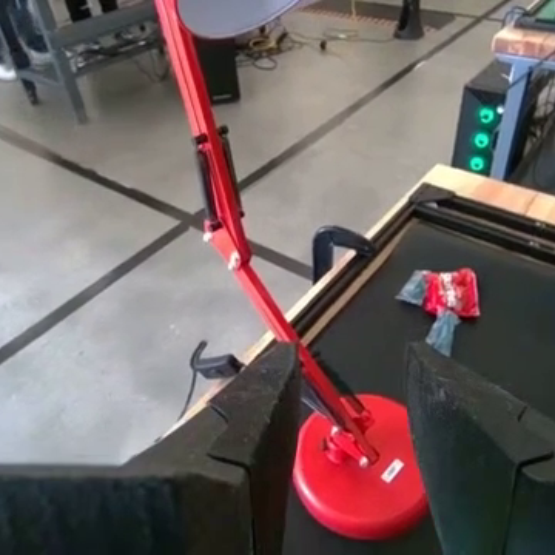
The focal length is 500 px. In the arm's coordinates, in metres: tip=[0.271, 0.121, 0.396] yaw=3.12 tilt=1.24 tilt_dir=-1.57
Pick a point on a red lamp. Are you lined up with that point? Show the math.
Red lamp: at (358, 480)
Where the gripper would land if it went straight down: below the image
Gap right in the image ~ 0.015 m
Gap up in the image ~ 0.178 m
Image right, in the arm's axes = (cos(yaw), sin(yaw)) = (cos(3.12), sin(3.12)) = (-1.000, 0.022)
Image up, in the arm's axes = (-sin(yaw), cos(yaw)) = (-0.022, -1.000)
Move = gap right * image right + gap up * image up = 0.015 * (-1.000, 0.022) + 0.178 * (-0.022, -1.000) = (-0.019, -0.178) m
New position = tip + move = (0.271, 0.121) + (-0.019, -0.178) = (0.252, -0.057) m
Distance to move = sqrt((-0.019)**2 + (-0.178)**2) = 0.179 m
Lined up (within 0.02 m)? 0.179 >= 0.02, so no
